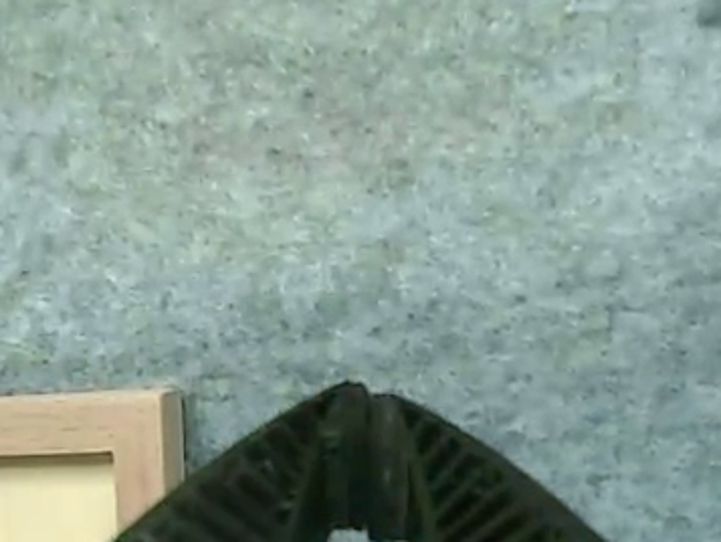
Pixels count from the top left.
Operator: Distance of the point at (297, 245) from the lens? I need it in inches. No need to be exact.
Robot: Roughly 7 inches.
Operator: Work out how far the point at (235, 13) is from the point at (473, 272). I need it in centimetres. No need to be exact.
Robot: Roughly 7 centimetres.
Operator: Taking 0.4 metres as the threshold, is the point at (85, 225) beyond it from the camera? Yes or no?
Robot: No.
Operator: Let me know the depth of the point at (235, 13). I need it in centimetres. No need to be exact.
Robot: Roughly 18 centimetres.
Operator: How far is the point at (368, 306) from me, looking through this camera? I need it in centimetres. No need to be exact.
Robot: Roughly 17 centimetres.
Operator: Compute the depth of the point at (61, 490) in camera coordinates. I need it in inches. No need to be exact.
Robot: Roughly 7 inches.
